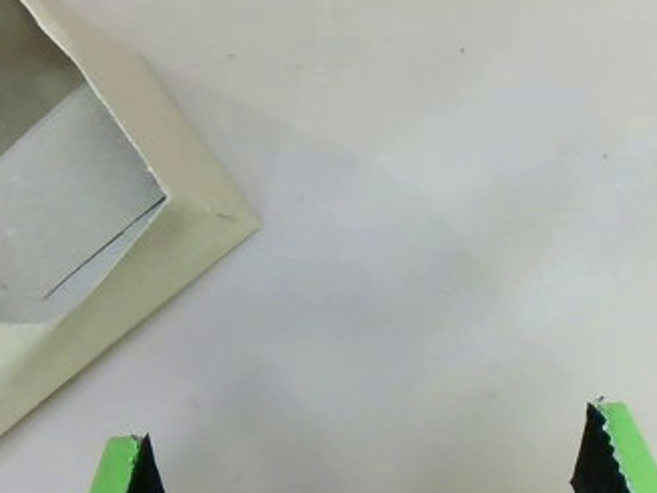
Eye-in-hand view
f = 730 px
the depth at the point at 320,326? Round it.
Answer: 10 inches
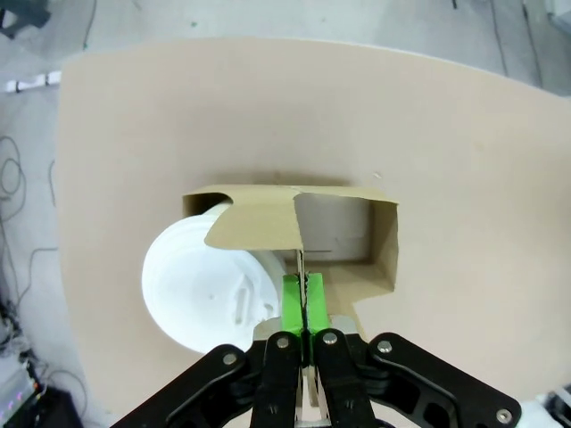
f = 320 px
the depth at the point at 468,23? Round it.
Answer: 43 inches
